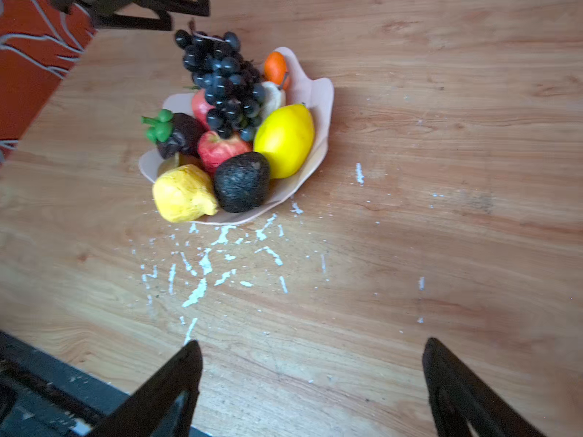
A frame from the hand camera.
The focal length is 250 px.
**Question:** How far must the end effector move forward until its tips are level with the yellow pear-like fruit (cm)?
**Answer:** about 15.7 cm

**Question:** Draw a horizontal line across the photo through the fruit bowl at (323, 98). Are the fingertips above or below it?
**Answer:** below

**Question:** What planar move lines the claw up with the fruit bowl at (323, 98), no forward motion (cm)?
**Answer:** right: 1.7 cm, up: 6.7 cm

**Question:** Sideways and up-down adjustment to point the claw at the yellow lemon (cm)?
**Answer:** left: 2.6 cm, up: 3.1 cm

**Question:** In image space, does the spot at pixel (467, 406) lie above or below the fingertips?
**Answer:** below

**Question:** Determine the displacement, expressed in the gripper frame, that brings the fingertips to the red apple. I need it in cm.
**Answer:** left: 10.2 cm, up: 1.9 cm, forward: 22.2 cm

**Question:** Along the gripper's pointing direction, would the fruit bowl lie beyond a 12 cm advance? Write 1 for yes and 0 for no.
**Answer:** 1

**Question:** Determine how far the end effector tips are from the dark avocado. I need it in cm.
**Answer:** about 18.0 cm

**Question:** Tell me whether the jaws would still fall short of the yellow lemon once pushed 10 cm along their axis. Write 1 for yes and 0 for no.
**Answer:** 1

